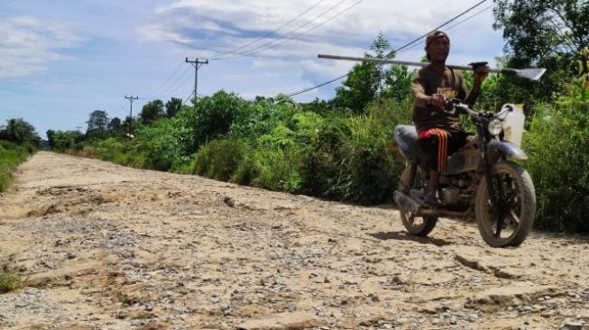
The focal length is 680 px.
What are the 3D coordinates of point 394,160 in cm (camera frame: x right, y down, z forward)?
(162, -7, 1106)

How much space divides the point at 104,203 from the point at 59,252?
4524mm

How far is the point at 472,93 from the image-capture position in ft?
21.5

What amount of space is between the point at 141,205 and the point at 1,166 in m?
15.4

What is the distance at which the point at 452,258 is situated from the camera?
17.4 ft

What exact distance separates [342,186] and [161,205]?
137 inches

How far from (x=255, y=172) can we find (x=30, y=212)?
7.30 meters

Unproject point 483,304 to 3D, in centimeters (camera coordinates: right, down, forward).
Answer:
(109, 80, 393)

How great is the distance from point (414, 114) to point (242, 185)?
1103 cm

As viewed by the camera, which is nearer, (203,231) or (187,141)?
(203,231)

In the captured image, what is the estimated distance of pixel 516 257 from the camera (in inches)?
207

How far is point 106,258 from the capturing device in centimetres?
586

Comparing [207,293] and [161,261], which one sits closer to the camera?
[207,293]

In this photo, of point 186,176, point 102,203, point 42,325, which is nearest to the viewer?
point 42,325

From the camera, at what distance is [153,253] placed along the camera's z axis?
5.92m

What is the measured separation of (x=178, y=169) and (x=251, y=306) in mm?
22847

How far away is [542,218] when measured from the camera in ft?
26.2

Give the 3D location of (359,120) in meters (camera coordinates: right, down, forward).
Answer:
(1.20, -0.83, 12.61)

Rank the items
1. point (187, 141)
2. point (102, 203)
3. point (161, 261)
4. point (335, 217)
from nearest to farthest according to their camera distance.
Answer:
1. point (161, 261)
2. point (335, 217)
3. point (102, 203)
4. point (187, 141)

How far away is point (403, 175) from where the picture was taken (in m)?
7.20

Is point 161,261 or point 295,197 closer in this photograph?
point 161,261

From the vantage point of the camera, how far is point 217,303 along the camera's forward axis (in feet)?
13.9

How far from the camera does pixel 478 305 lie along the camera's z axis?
393 cm
